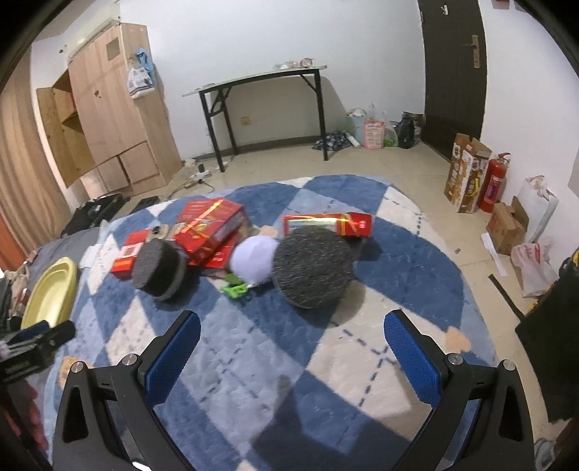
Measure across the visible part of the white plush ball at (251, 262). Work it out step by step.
Actual span ~ 5.9 cm
Edge pixels: (246, 283), (258, 235)
Apparent span = sqrt((258 - 246)**2 + (283 - 235)**2) = 49 px
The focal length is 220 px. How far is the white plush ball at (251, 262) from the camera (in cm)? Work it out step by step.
Depth = focal length * actual span / apparent span = 220 * 5.9 / 49 = 26.5 cm
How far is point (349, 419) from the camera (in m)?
0.145
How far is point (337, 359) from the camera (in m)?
0.187
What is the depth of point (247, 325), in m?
0.228
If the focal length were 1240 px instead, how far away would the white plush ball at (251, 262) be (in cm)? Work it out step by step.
Depth = focal length * actual span / apparent span = 1240 * 5.9 / 49 = 149.3 cm
